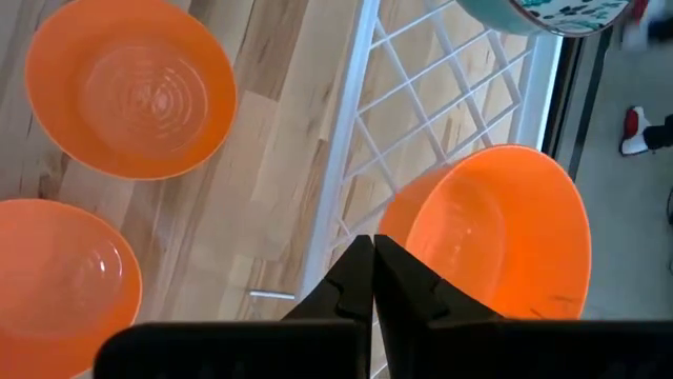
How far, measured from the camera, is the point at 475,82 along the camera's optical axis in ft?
1.27

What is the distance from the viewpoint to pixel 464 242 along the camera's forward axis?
187mm

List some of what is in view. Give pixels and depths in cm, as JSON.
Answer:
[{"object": "orange bowl", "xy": [494, 232], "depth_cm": 19.1}]

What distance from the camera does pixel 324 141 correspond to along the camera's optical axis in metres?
0.33

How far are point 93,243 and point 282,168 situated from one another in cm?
15.4

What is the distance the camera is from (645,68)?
1783mm

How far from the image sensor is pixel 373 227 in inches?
13.87

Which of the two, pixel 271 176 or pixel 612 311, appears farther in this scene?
pixel 612 311

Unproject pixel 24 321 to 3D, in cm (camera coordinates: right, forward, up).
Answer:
(-22.0, 23.6, -9.0)

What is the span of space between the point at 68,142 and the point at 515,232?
27.3 centimetres

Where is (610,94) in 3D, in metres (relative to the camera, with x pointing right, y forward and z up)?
(1.346, 1.708, 0.485)

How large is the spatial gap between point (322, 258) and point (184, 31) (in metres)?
0.19

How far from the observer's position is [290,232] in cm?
31.9

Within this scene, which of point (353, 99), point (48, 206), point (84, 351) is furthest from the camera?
point (84, 351)

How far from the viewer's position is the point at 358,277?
0.07m

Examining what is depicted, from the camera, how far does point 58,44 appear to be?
0.21 metres

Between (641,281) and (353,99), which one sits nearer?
(353,99)

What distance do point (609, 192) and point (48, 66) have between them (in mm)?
2219
